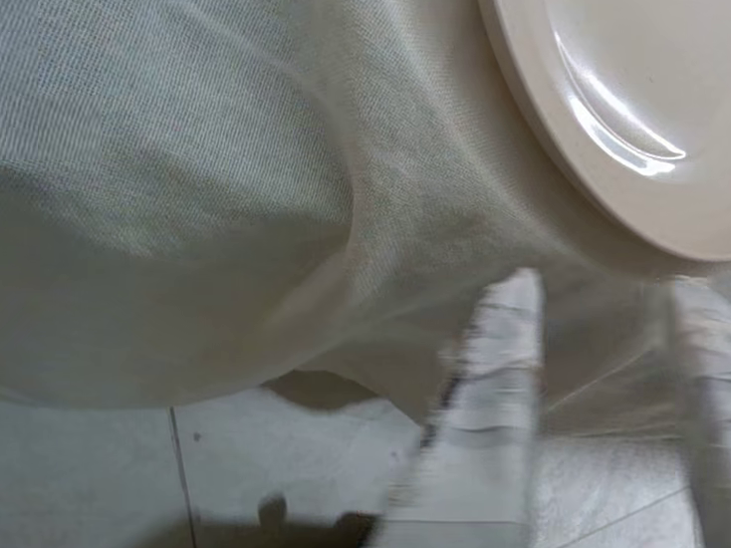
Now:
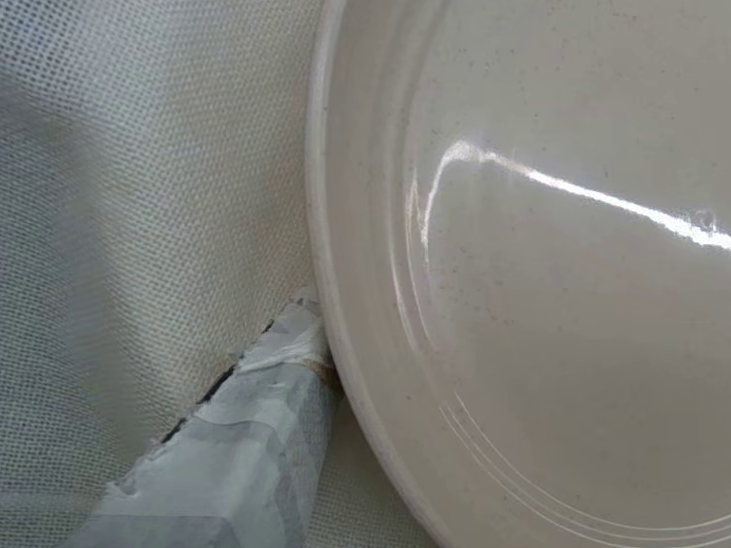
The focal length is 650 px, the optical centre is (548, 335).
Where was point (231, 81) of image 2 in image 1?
out of view
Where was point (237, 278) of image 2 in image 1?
out of view
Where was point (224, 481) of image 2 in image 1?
on the gripper
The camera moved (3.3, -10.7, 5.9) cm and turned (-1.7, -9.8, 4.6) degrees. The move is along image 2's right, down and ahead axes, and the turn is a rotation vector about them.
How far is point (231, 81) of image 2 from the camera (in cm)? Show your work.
Match in image 1: out of view, so can't triangulate
Estimated depth ≈ 9.7 cm
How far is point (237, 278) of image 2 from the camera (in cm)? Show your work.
Match in image 1: out of view, so can't triangulate
Estimated depth ≈ 10.1 cm
